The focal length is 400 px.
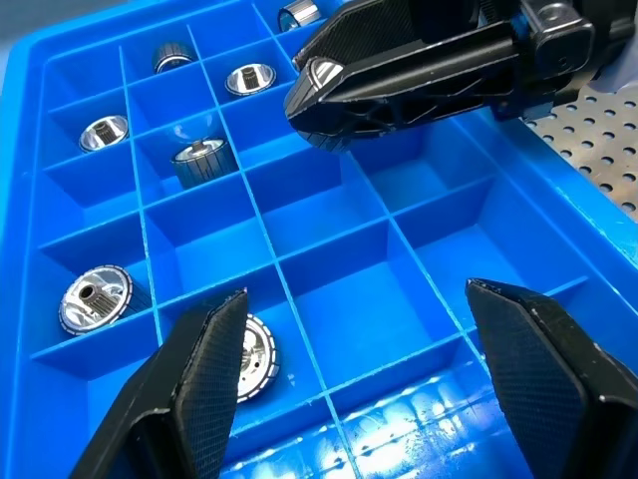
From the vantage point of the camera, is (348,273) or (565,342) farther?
(348,273)

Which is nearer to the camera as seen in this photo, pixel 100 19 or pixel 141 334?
pixel 141 334

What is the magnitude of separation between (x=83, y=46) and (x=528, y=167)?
29.2cm

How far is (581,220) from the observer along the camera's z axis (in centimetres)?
13.1

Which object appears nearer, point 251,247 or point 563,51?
point 563,51

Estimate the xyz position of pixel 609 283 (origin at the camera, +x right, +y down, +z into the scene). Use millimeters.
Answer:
(95, 12, 127)

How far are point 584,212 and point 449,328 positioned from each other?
0.060 m

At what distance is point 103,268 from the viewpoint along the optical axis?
0.179 metres

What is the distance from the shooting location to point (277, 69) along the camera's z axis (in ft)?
0.835

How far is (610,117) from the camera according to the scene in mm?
235

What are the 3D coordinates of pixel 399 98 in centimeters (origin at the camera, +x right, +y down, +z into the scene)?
(2.5, -4.6, 12.1)

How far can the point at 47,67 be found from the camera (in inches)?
10.11

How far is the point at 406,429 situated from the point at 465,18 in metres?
0.153

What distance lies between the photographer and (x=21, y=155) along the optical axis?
197 mm

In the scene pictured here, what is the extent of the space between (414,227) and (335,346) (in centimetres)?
6.3

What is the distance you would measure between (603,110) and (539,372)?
239mm

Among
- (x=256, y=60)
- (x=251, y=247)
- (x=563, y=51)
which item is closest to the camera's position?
(x=563, y=51)

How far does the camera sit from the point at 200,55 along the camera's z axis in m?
0.282

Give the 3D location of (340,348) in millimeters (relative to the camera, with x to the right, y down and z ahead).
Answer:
(9, 45, 171)

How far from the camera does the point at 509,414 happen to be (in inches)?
3.38

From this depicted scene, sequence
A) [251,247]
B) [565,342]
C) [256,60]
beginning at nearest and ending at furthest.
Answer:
[565,342], [251,247], [256,60]

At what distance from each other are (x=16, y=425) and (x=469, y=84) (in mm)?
183

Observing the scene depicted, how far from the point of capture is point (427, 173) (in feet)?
0.703
